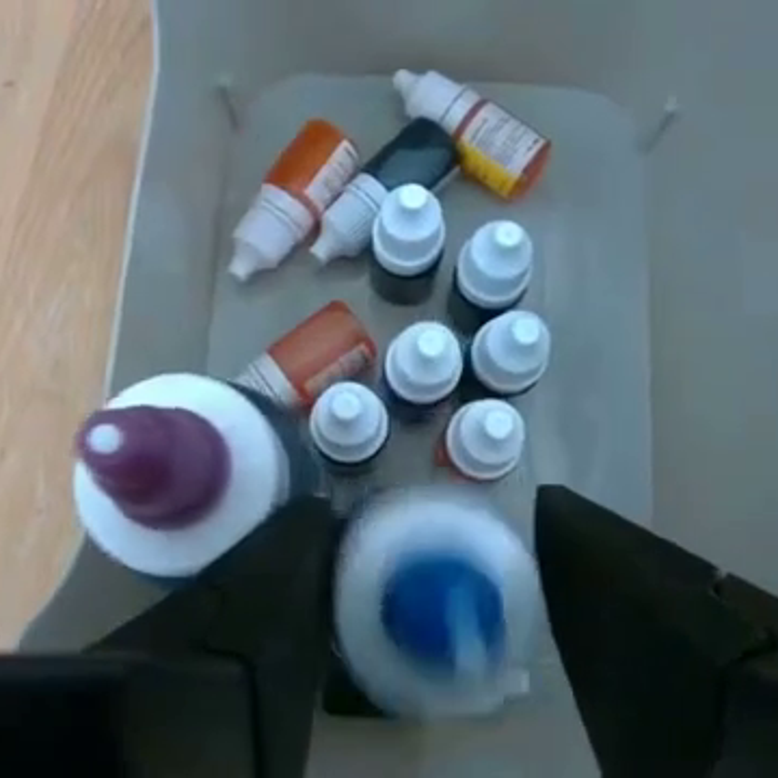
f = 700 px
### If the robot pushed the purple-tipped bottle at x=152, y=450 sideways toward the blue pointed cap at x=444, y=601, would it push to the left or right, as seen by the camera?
right

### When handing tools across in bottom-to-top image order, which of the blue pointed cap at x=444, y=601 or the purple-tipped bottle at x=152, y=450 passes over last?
the purple-tipped bottle

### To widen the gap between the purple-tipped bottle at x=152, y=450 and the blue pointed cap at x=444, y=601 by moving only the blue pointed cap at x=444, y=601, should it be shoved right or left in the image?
right

